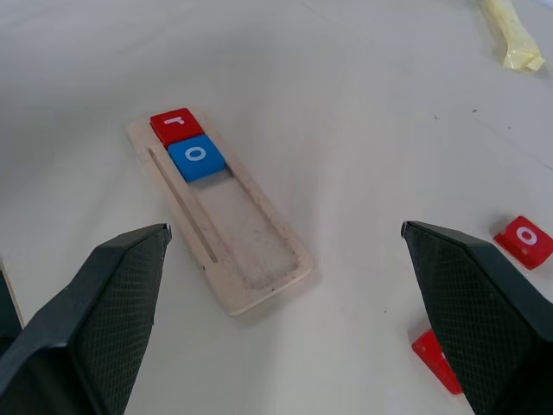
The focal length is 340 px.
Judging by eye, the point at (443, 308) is 8 cm from the camera.
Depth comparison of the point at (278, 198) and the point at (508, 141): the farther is the point at (508, 141).
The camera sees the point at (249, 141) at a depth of 28 cm.
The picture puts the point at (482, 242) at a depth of 8 cm.
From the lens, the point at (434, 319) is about 9 cm away.
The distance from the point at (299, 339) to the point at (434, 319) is 11 cm.
